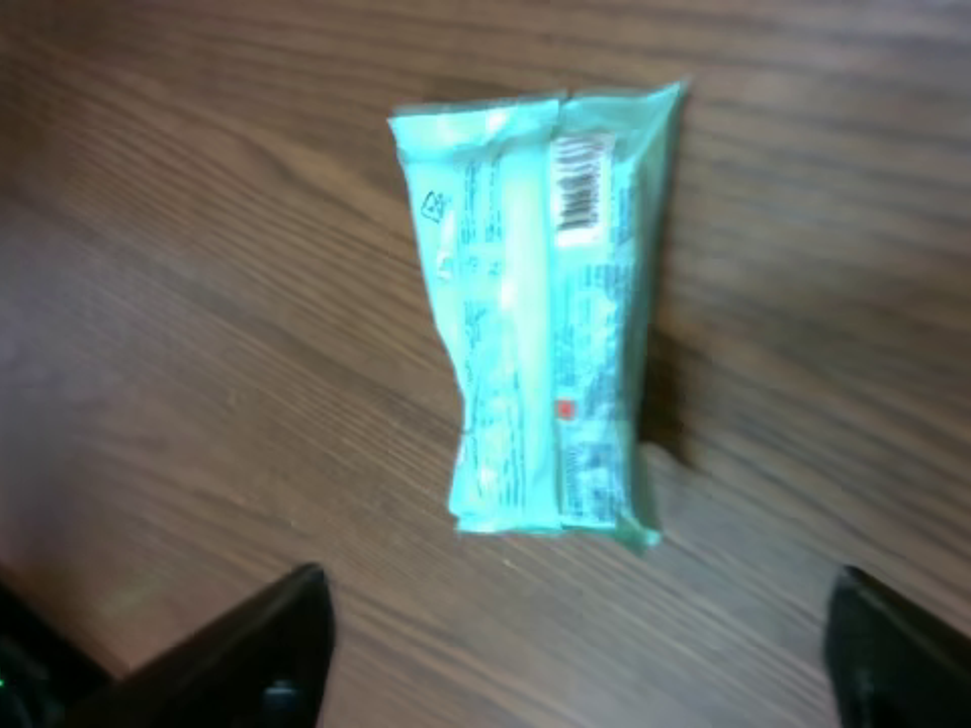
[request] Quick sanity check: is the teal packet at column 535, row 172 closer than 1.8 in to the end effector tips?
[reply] No
